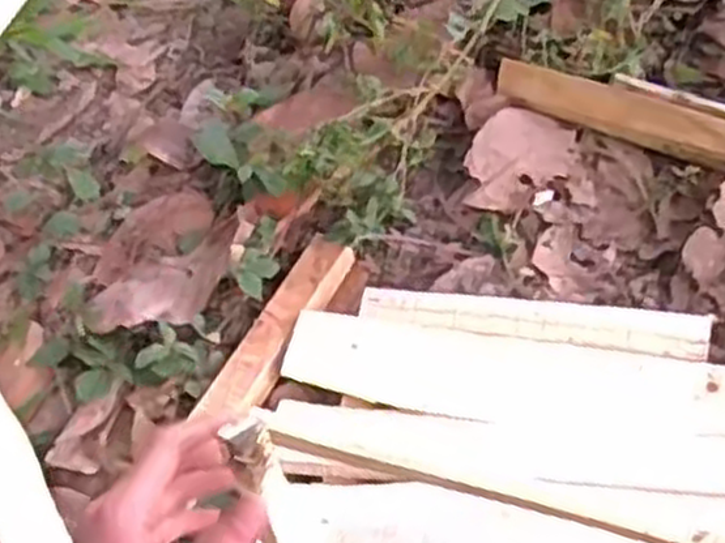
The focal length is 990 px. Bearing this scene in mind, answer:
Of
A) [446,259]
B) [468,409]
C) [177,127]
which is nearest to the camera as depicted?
[468,409]

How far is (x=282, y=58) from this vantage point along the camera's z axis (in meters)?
0.92

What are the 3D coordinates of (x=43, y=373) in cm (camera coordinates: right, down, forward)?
(-25.3, 8.2, 79.6)

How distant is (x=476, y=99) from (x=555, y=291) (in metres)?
0.20

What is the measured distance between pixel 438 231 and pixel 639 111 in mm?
196

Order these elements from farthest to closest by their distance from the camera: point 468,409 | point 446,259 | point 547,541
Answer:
point 446,259
point 468,409
point 547,541

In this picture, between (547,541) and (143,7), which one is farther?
(143,7)

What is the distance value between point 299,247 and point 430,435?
202 millimetres

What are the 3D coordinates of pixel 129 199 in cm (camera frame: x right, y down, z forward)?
(-20.6, -6.4, 88.4)

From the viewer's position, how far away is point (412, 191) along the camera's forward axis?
34.11 inches

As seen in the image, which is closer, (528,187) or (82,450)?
(82,450)

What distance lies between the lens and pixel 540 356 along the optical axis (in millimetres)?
735

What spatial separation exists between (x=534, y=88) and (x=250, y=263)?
0.30m

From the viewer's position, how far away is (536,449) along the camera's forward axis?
0.72 meters

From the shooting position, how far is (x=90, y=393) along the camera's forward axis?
2.529 ft

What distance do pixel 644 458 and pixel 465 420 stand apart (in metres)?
0.13

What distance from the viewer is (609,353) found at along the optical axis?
2.382 ft

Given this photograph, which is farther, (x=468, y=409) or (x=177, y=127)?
(x=177, y=127)

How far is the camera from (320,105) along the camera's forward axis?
35.14 inches

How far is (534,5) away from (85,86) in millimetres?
432

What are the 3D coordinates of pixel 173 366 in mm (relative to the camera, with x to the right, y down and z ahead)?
(-140, 70, 739)

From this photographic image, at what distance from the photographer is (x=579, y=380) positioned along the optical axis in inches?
28.40

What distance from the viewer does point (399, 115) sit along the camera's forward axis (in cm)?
86.8
